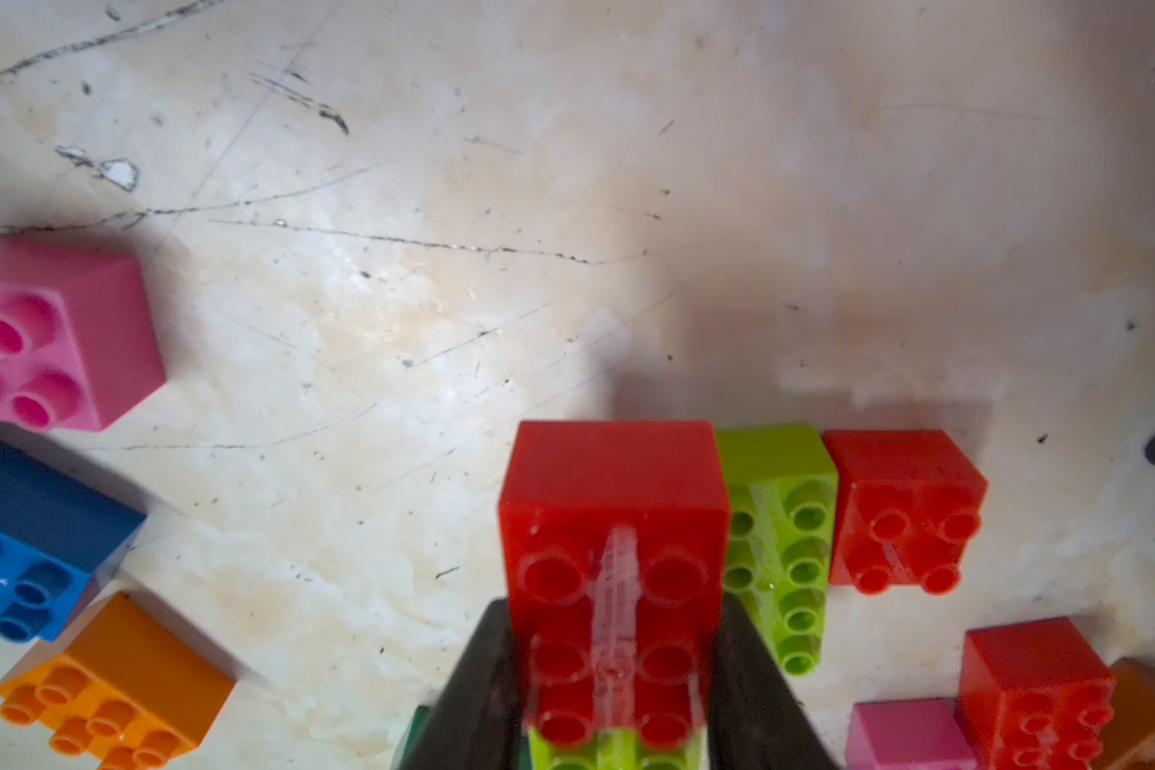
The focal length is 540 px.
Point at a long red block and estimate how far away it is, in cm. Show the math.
Pixel: (615, 505)
Edge pixels: (508, 584), (720, 585)
Size in the image = √((720 − 508)² + (585 − 584)²) = 212 px
Real size ≈ 3.0 cm
Distance from the camera = focal length × real size / size in the image = 540 × 3.0 / 212 = 7.6 cm
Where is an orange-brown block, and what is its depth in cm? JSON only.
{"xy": [124, 692], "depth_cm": 15.5}
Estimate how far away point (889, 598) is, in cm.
16.5
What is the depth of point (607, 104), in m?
0.10
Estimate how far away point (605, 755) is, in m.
0.09
